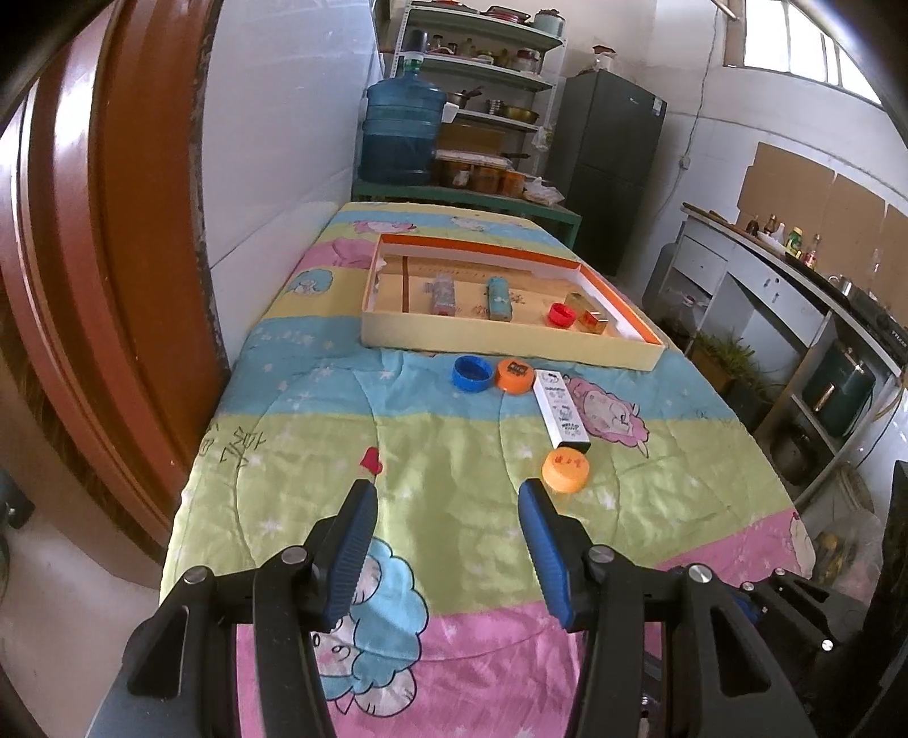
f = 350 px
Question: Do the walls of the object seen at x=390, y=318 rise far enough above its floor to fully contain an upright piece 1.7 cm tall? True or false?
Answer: true

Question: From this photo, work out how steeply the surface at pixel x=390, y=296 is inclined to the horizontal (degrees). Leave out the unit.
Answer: 5

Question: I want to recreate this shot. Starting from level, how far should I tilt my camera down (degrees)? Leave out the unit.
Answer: 36

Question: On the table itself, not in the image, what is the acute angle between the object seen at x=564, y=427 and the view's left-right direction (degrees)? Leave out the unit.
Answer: 85

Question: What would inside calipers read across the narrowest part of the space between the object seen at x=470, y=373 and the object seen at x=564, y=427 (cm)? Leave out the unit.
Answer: 3.4

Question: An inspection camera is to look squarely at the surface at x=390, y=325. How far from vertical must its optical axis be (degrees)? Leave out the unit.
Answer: 90

